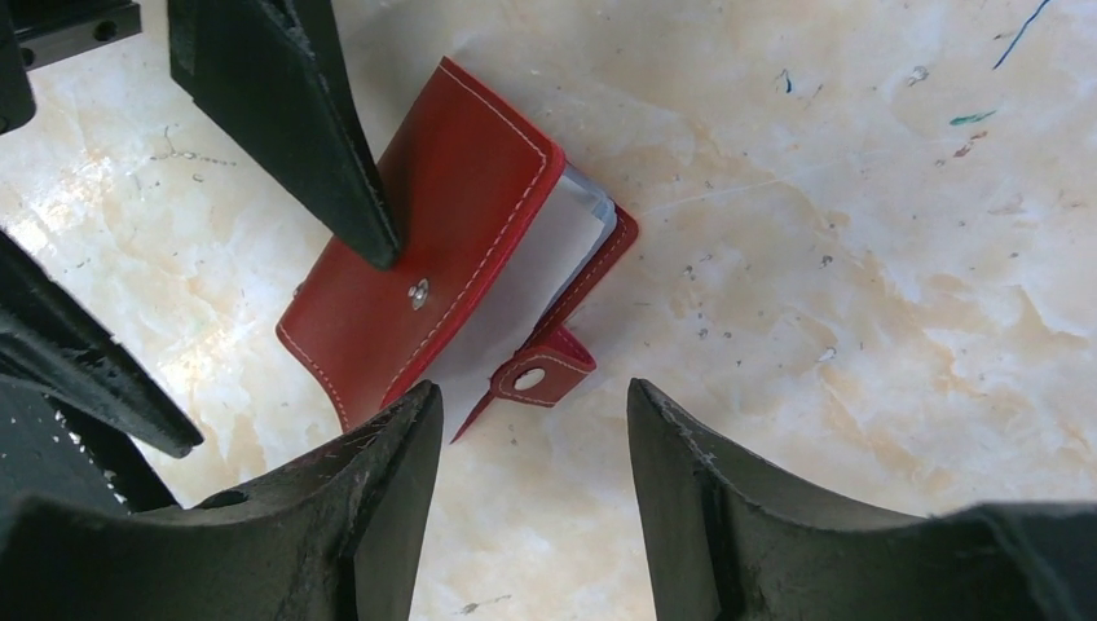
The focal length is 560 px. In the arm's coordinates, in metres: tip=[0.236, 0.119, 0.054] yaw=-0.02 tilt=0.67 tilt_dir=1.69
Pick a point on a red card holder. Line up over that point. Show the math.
Red card holder: pixel (470, 167)
Where the gripper would land: (541, 371)
Offset right in the picture ≈ -0.015 m
Offset up in the picture ≈ 0.058 m
Picture right, in the arm's axes = (cos(yaw), sin(yaw)) = (cos(-0.02), sin(-0.02)) = (1.000, -0.020)
Picture up, in the arm's axes = (-sin(yaw), cos(yaw)) = (0.020, 1.000)
Move = offset right * picture right + offset up * picture up = -0.015 * (1.000, -0.020) + 0.058 * (0.020, 1.000) = (-0.014, 0.058) m
New position = tip + move = (0.236, 0.119) + (-0.014, 0.058) = (0.222, 0.177) m
Length of the move = sqrt((-0.014)^2 + 0.058^2) = 0.060 m
Lined up already (within 0.02 m)? 0.060 >= 0.02, so no
